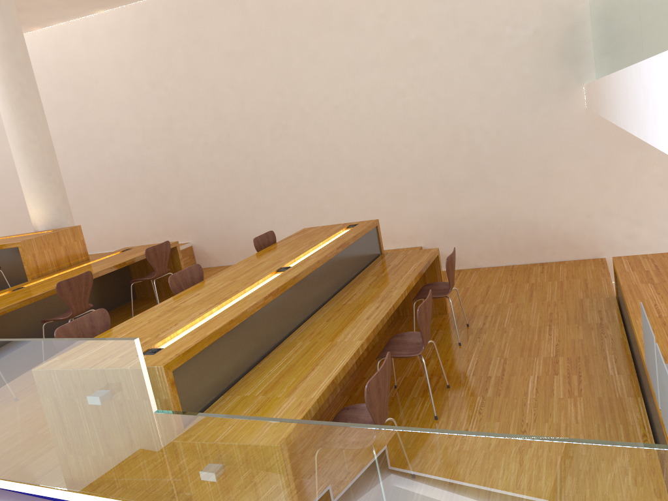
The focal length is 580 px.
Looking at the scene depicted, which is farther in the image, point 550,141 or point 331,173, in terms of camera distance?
point 331,173

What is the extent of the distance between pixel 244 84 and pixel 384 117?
5.89 feet

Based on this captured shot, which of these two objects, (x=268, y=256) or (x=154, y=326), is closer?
(x=154, y=326)

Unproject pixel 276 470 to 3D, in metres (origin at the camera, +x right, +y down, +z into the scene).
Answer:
(-0.21, 0.82, 2.15)

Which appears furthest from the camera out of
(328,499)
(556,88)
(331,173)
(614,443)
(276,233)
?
(276,233)

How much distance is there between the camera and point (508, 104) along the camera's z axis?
19.7 feet

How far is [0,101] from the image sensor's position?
6.16 metres

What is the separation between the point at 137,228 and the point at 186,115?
1.82 metres

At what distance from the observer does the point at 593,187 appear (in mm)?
5902

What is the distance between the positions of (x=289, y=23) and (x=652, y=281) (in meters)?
4.69

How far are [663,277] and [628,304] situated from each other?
1.96ft

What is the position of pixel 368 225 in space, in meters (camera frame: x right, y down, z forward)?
(0.31, -0.22, 5.06)

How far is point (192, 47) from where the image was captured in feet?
23.4

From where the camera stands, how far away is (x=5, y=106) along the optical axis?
242 inches

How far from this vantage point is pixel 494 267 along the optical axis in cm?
641

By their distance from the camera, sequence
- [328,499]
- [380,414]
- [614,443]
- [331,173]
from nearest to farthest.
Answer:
[614,443], [328,499], [380,414], [331,173]

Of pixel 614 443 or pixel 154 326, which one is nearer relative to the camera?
pixel 614 443

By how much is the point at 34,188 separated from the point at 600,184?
5982 mm

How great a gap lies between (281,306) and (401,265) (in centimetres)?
155

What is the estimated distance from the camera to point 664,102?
1.28 metres

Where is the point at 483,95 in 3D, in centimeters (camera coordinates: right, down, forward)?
(157, -162, 606)

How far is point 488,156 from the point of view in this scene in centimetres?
619

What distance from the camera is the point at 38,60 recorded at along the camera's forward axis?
8023 mm
